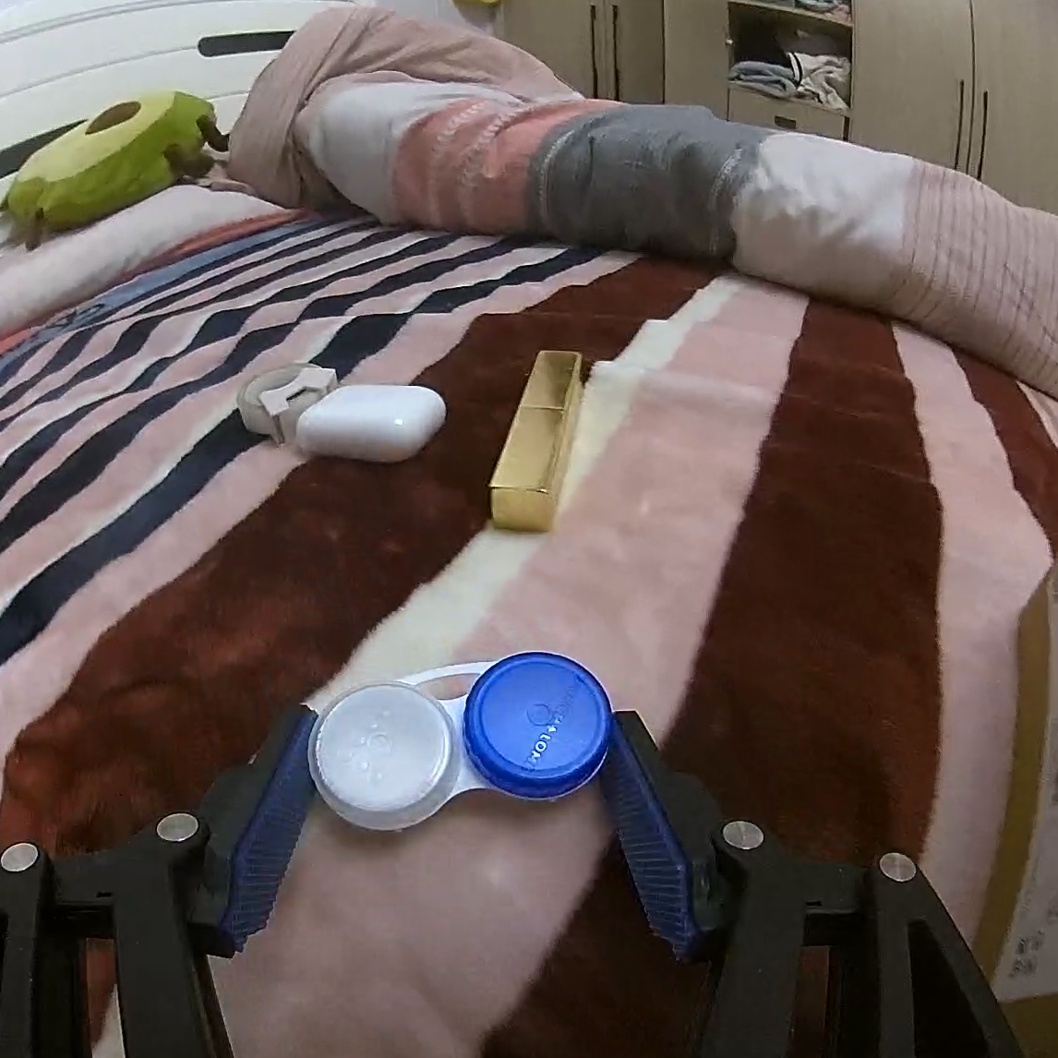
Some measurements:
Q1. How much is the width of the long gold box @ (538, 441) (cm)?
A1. About 2.3 centimeters.

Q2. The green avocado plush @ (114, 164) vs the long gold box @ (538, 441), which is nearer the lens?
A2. The nearer one is the long gold box.

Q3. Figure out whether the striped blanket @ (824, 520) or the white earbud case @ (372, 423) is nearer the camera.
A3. The striped blanket, it seems.

